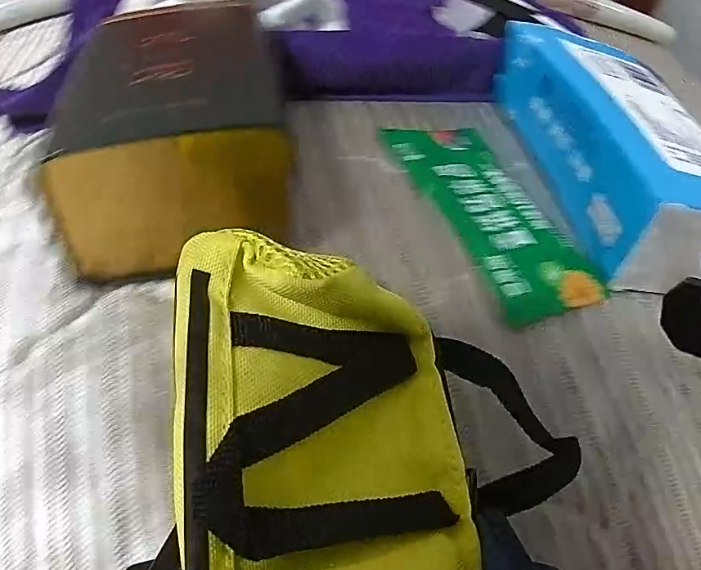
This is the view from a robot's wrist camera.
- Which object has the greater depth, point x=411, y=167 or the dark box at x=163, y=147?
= point x=411, y=167
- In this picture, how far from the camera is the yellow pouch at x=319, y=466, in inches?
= 4.1
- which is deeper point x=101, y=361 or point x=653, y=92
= point x=653, y=92
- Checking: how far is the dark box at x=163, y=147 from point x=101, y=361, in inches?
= 3.0
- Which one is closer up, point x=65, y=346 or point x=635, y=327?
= point x=65, y=346
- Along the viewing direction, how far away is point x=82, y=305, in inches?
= 6.6
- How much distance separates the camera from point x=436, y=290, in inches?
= 7.6
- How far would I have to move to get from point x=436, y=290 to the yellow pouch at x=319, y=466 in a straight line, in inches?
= 4.1
